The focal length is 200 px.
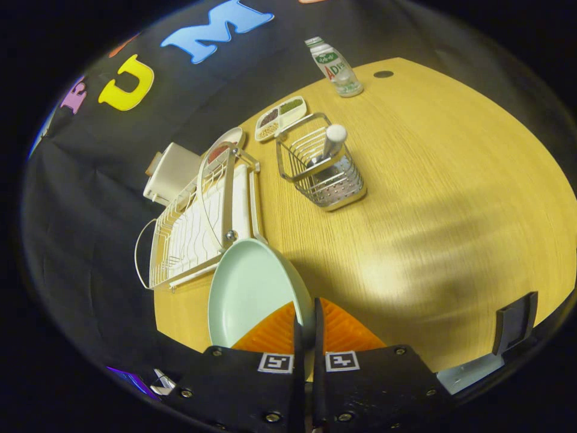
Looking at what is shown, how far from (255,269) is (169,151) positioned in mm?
586

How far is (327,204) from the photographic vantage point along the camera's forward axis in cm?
23.9

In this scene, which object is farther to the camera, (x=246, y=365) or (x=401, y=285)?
(x=401, y=285)

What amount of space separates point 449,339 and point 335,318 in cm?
14.8

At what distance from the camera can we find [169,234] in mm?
574

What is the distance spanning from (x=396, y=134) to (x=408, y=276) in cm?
23.2

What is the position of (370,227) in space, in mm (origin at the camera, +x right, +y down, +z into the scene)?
(95, 14, 215)

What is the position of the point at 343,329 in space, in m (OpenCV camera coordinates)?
(0.029, 0.072, 0.090)

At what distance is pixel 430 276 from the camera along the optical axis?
0.500ft

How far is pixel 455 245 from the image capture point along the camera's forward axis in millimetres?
146

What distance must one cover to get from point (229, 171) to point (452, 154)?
0.34 metres

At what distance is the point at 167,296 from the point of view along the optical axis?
48.0cm

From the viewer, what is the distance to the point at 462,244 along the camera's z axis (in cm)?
14.1

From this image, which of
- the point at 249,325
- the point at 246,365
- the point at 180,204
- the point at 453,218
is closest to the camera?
the point at 246,365

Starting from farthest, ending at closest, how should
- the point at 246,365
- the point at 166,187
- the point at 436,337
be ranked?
the point at 166,187 → the point at 436,337 → the point at 246,365

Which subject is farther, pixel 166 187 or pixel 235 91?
pixel 235 91

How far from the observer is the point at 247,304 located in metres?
0.20

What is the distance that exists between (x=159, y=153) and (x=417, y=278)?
79.9cm

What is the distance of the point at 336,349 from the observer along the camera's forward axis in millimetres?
71

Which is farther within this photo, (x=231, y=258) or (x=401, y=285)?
(x=231, y=258)

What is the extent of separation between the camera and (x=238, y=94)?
584 millimetres

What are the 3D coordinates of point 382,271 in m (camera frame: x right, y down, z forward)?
(0.100, 0.068, 0.186)

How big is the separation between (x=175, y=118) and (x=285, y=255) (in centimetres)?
77.4
